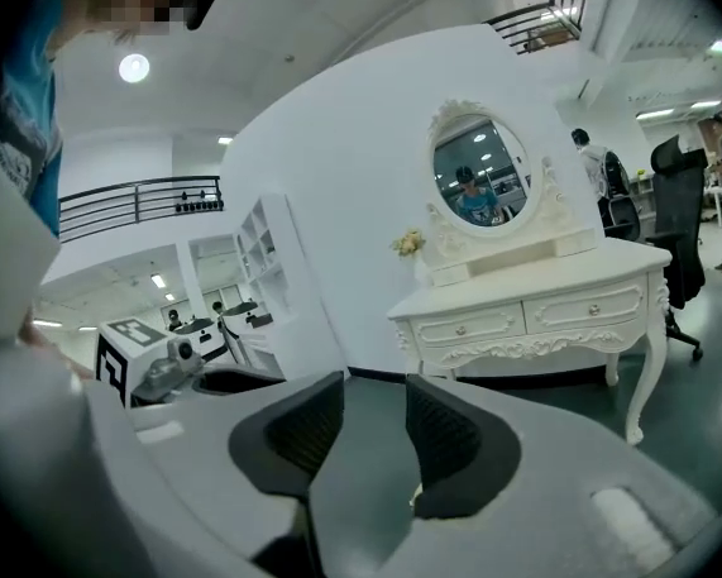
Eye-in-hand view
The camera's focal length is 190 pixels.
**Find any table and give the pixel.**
(x=539, y=301)

